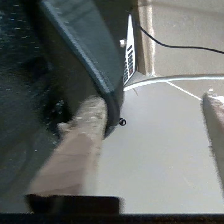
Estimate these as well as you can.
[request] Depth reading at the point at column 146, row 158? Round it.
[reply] 42 centimeters
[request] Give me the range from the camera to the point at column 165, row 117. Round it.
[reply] 45 centimeters
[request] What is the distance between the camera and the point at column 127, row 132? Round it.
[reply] 46 centimeters
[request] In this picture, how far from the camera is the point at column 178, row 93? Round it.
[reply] 46 centimeters
